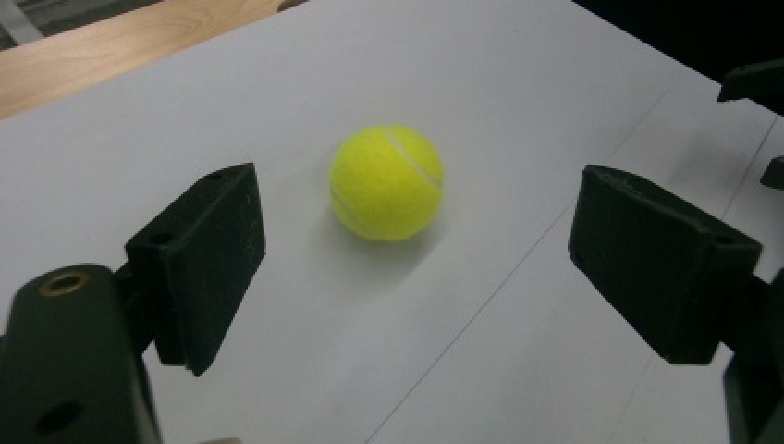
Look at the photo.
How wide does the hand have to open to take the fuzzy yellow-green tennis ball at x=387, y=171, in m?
0.06 metres.
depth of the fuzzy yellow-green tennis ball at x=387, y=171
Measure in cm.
21 centimetres.
